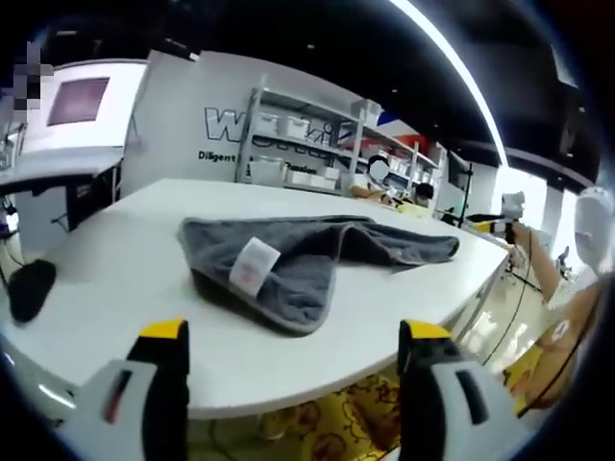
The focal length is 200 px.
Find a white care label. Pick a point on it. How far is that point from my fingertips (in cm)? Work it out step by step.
Where the fingertips would meet: at (298, 308), depth ≈ 12.4 cm
White care label: at (254, 266), depth ≈ 16.8 cm
Ahead = object depth - fingertip depth = 16.8 - 12.4 = 4.4 cm
Right of the fingertips ≈ -3.9 cm
Down from the fingertips ≈ -2.0 cm
Distance = √(ahead² + right² + down²) = √(4.4² + (-3.9)² + (-2.0)²) = 6.2 cm
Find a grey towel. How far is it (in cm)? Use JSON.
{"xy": [307, 259], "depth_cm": 30.5}
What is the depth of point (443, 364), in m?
0.054
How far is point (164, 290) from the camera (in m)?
0.174
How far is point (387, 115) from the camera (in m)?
3.584
